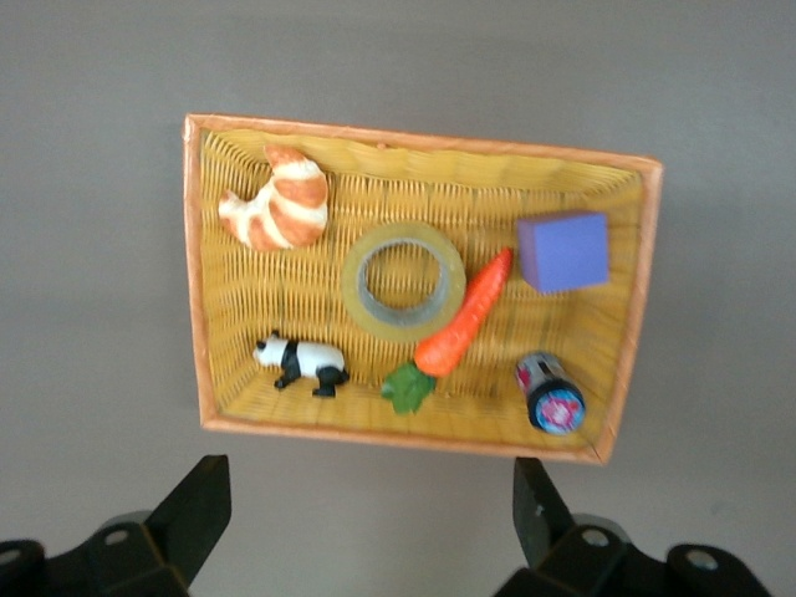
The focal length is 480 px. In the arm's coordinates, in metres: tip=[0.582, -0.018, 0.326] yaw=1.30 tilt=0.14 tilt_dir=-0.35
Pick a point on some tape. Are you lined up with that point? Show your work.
Tape: pixel (411, 323)
Spot straight below the gripper: (395, 292)
Gap right in the picture ≈ 0.016 m
Gap up in the picture ≈ -0.023 m
Picture right, in the arm's axes = (cos(yaw), sin(yaw)) = (cos(1.30), sin(1.30)) = (0.267, 0.964)
Picture up, in the arm's axes = (-sin(yaw), cos(yaw)) = (-0.964, 0.267)
Move = gap right × picture right + gap up × picture up = 0.016 × (0.267, 0.964) + (-0.023) × (-0.964, 0.267) = (0.026, 0.009) m
Goal = tip + move = (0.582, -0.018) + (0.026, 0.009) = (0.608, -0.009) m
Length of the move = √(0.026² + 0.009²) = 0.028 m
Lined up (within 0.02 m)? 0.028 ≥ 0.02, so no
